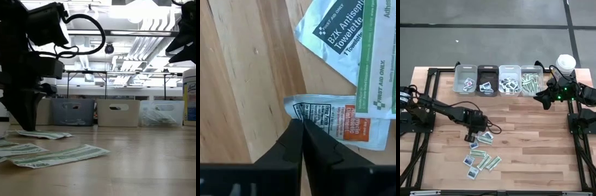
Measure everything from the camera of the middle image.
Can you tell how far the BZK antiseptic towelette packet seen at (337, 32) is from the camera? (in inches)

3.8 inches.

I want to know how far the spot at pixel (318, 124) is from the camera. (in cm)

10.2 centimeters.

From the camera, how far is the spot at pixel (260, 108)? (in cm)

10.7 centimeters.

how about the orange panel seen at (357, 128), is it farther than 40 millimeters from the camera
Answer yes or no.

Yes.

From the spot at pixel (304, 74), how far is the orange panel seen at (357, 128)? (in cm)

4.2 centimeters.

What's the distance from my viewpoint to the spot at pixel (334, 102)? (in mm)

99 millimeters.

